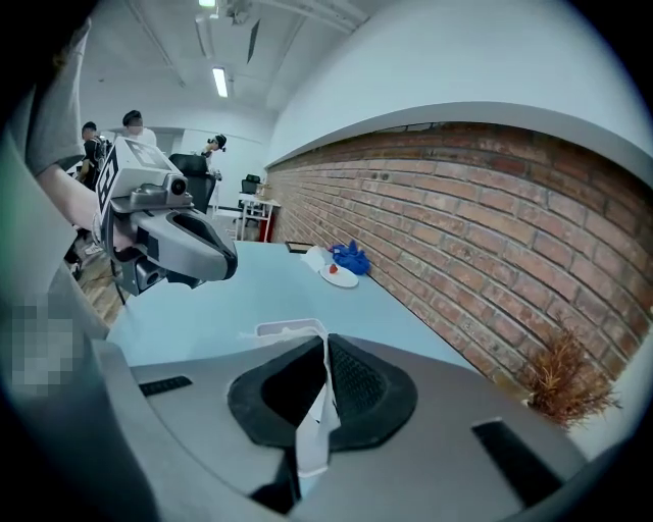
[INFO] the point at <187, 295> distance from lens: 29.1 centimetres
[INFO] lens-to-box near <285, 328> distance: 25.7 centimetres
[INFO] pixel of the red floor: no red floor visible
